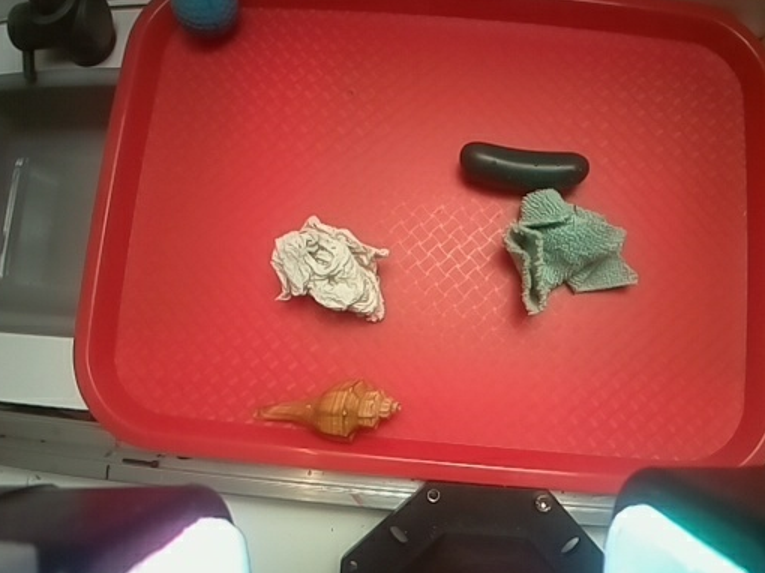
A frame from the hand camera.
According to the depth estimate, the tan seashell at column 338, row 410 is 26.9 cm from the camera.
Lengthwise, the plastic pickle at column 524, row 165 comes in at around 7.3 cm.
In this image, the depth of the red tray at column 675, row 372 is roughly 28.6 cm.
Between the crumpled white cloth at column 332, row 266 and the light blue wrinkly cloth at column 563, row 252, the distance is 12.6 cm.
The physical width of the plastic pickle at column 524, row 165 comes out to 2.4 cm.
